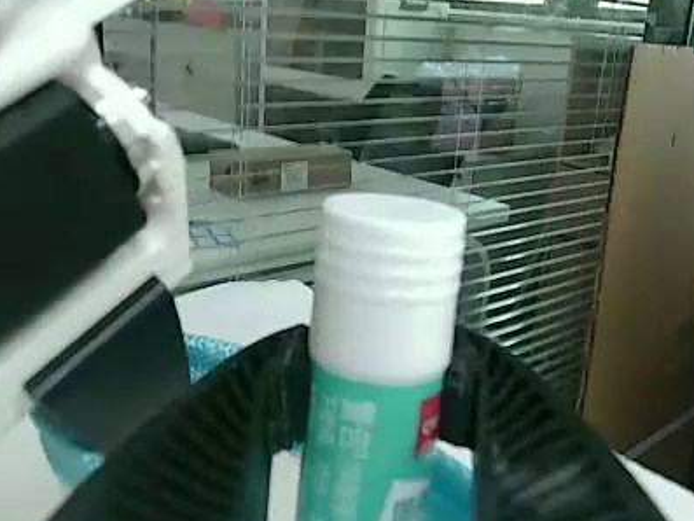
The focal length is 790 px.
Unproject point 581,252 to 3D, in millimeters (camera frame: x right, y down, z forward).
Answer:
(349, -11, 1153)

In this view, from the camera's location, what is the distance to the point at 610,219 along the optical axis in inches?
44.06

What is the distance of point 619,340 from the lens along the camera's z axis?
3.939ft

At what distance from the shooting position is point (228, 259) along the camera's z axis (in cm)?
81.7

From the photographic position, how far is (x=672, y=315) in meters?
1.296

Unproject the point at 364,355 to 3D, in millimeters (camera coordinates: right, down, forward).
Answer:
(3, 14, 117)

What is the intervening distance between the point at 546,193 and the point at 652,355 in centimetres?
37.3

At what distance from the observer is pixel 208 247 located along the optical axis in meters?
0.809

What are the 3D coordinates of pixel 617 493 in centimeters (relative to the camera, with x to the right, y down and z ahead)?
(3.1, 2.7, 9.0)

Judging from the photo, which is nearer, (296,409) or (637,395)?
(296,409)

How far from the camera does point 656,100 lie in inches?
44.70

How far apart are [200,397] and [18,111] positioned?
47mm

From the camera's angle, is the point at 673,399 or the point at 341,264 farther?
the point at 673,399

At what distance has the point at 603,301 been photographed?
1.147m

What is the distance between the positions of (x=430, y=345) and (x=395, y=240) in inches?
0.69

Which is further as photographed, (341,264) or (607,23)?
(607,23)

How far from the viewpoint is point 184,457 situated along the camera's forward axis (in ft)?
0.319

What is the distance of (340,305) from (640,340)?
122.8 centimetres

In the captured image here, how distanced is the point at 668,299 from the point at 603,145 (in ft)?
1.018

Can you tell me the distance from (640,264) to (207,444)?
119.2 centimetres

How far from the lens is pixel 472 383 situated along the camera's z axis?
11.8 cm
